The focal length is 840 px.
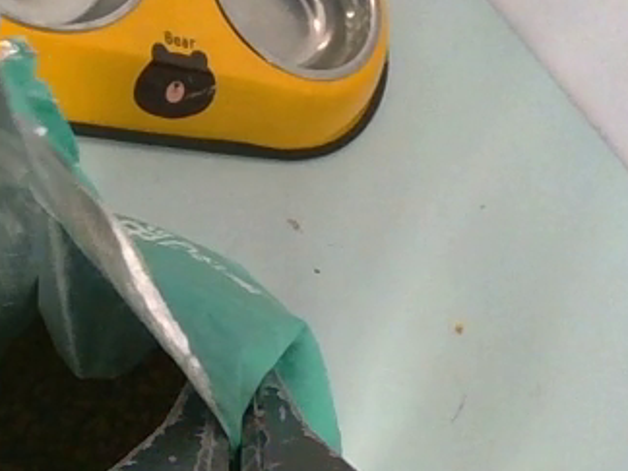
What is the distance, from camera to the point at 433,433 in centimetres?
58.6

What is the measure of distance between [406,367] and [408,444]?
0.176 ft

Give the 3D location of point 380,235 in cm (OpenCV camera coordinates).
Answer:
(4.6, 0.1, 60.8)

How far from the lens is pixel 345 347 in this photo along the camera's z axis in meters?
0.564

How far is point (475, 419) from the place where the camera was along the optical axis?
24.01 inches

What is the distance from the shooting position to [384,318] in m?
0.589

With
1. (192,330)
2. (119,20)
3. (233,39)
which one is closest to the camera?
(192,330)

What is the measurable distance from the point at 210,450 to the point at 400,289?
1.686ft

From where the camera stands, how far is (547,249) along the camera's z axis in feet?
2.296

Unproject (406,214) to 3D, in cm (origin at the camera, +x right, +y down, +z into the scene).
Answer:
(6.6, -1.5, 62.7)

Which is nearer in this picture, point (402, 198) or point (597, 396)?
point (402, 198)

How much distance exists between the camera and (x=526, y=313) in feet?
2.190

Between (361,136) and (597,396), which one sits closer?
(361,136)

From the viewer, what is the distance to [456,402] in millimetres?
605

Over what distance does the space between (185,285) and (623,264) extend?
0.686m

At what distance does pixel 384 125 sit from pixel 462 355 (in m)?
0.181

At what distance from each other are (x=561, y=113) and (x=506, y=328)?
0.217 m

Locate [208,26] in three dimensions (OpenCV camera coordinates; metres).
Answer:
(-0.066, -0.128, 0.517)

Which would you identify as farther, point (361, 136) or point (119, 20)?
point (361, 136)

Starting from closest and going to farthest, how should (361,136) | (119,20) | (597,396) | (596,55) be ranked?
(119,20) → (361,136) → (597,396) → (596,55)

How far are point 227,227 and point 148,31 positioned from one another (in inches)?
5.18

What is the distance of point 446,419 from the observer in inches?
23.42

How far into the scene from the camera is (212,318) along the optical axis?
0.119m
